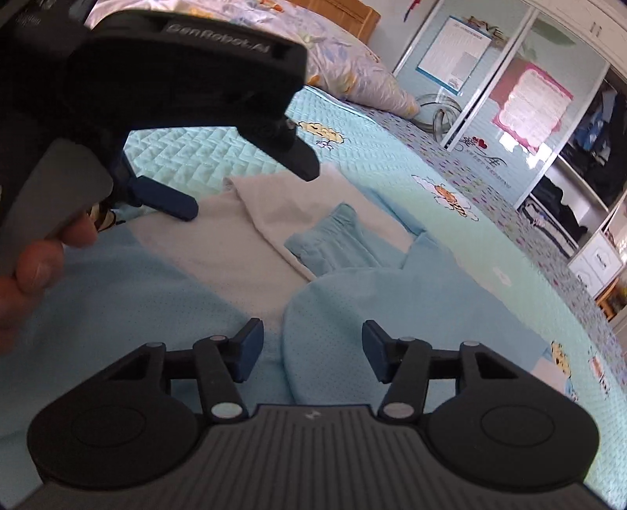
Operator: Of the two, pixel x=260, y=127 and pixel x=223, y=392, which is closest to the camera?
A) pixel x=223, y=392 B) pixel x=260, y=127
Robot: A
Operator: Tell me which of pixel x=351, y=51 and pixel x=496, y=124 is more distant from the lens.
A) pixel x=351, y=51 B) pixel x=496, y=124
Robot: B
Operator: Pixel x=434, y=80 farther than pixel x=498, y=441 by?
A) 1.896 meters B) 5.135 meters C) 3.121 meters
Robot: A
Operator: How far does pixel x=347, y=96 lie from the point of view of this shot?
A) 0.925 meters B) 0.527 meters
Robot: A
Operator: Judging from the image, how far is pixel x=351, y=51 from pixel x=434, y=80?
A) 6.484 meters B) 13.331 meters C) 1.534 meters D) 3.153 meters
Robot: C
